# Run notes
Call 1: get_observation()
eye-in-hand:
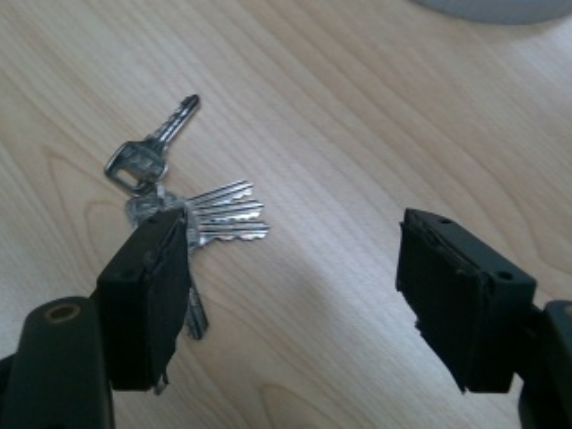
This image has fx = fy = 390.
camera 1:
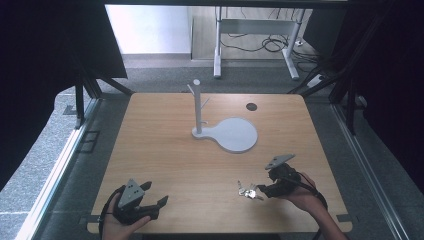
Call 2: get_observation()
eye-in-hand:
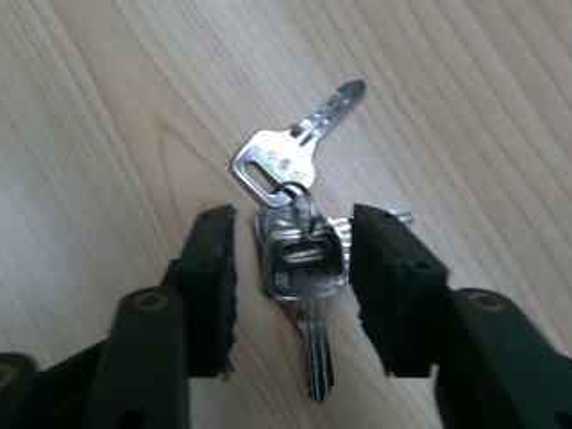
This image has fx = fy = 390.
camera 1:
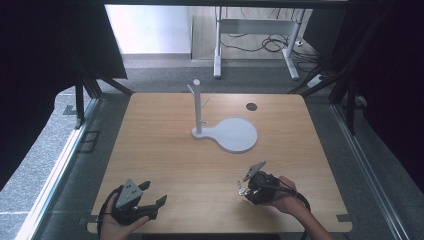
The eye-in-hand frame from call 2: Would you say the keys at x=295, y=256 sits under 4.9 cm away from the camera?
No.

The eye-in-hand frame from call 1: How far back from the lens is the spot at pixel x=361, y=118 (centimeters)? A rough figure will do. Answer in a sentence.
The camera is 18 cm from the spot at pixel x=361, y=118.

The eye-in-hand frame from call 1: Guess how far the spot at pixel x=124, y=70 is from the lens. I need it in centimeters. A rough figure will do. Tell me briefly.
Close to 17 cm.

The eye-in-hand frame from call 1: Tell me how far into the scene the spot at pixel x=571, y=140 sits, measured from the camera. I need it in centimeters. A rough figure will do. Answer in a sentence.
I'd estimate 19 cm.

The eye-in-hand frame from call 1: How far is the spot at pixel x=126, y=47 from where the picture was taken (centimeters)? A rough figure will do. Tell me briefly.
Roughly 17 cm from the viewpoint.

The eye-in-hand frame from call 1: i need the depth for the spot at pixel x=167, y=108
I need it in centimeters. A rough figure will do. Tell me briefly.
17 cm, roughly.

